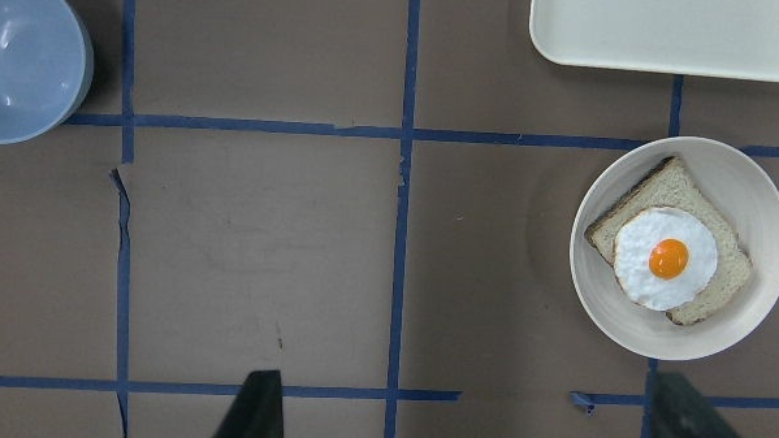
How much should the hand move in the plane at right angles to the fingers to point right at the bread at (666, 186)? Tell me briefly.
Shift it 20.9 cm to the right and 0.4 cm up.
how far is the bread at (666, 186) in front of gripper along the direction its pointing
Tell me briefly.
Roughly 37.0 cm ahead of the tips.
